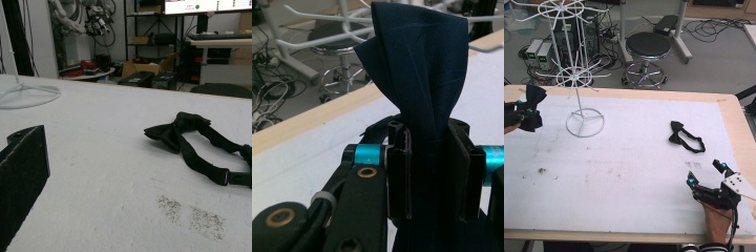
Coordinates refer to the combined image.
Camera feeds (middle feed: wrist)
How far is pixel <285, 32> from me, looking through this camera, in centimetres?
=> About 219 cm
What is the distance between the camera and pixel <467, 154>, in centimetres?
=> About 8 cm
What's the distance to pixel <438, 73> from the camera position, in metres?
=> About 0.09 m
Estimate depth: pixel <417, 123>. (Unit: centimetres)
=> About 9 cm
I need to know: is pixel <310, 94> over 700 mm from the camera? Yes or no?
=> Yes
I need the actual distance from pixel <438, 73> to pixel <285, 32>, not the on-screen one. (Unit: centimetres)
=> About 243 cm
